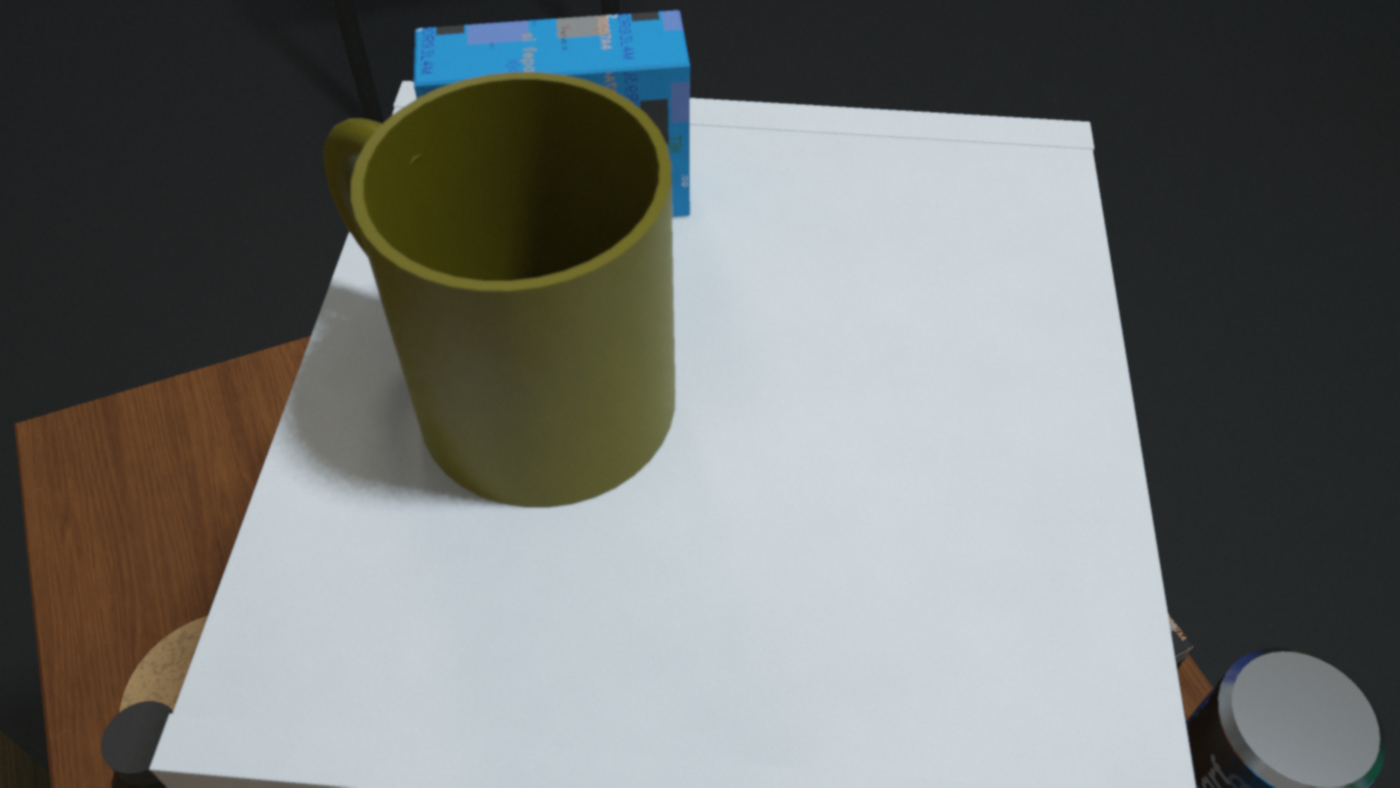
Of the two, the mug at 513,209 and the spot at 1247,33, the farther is the spot at 1247,33.
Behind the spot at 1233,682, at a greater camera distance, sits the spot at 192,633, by 14 centimetres.
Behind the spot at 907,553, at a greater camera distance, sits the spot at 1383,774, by 94 centimetres.
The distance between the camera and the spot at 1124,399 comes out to 38 centimetres.
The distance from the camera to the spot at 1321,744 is 49 centimetres.
